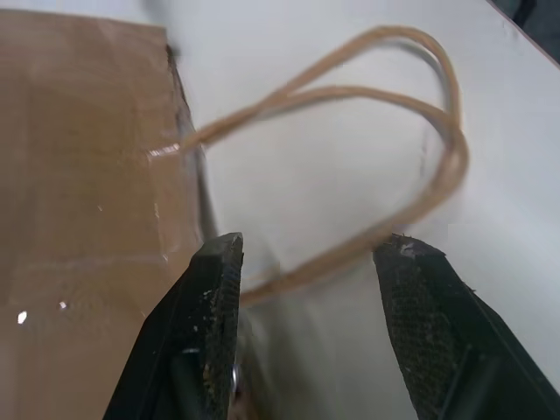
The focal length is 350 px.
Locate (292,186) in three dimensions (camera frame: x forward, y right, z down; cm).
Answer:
(13.3, 0.5, -1.0)

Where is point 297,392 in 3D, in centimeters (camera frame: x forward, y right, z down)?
(11.5, 0.6, 6.1)

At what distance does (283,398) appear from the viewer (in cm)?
11.7

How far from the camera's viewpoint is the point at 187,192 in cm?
15.2

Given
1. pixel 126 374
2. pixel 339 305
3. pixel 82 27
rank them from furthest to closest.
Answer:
pixel 82 27
pixel 339 305
pixel 126 374

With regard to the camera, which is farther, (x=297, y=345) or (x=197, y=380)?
(x=297, y=345)

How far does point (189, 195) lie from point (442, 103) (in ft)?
0.349

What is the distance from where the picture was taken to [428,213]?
4.17 inches

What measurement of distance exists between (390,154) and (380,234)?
0.096 ft

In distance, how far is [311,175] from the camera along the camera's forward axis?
131 mm

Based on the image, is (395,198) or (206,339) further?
(395,198)

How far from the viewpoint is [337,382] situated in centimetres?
10.7

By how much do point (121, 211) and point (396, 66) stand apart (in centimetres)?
11.8

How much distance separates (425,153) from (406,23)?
0.175 ft

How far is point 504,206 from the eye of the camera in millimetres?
99

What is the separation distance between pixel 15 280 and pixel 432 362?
126mm

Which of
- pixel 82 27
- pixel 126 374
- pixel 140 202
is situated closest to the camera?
pixel 126 374

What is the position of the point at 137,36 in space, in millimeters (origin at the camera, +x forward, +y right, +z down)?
(180, -75, -94)

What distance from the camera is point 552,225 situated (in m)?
0.094

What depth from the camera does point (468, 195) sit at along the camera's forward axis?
10.3 cm

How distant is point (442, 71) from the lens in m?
0.117

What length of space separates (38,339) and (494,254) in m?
0.135

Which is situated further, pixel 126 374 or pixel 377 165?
pixel 377 165
